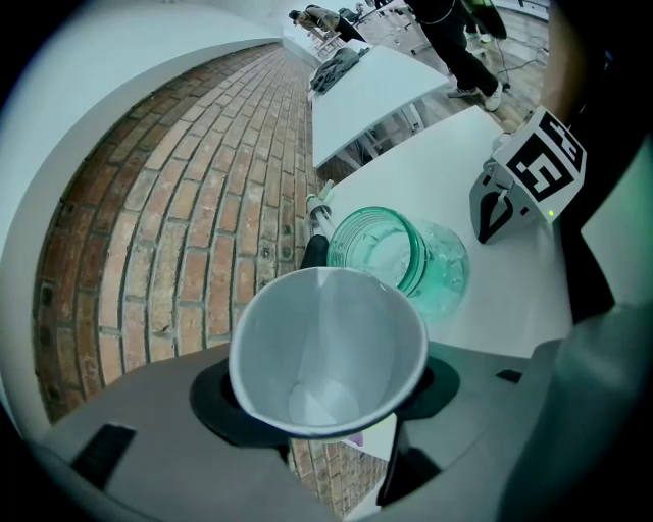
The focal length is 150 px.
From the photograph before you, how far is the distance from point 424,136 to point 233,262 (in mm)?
553

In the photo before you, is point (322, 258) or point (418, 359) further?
point (322, 258)

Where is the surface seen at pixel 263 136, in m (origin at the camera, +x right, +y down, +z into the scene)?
(-0.241, -0.497, 0.497)

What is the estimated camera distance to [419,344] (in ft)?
0.218

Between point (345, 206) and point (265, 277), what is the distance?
11.53 inches

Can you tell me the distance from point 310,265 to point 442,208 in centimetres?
31.6

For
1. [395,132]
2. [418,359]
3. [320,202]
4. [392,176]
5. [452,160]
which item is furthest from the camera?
[395,132]

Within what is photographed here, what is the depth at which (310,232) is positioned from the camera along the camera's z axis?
18.89 inches

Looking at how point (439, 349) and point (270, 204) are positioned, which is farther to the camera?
point (270, 204)

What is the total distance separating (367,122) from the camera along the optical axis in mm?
423

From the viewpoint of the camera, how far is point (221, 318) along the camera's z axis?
284mm

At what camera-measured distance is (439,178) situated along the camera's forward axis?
0.252m

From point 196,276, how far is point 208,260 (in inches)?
1.76

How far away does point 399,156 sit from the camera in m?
0.319

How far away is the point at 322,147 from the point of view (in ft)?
1.914

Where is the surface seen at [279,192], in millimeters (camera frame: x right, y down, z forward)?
(-152, -229, 485)

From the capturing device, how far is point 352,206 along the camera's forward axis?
0.405 metres

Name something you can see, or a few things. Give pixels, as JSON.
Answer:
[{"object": "bottle", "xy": [408, 259]}, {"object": "cup", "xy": [328, 347]}]
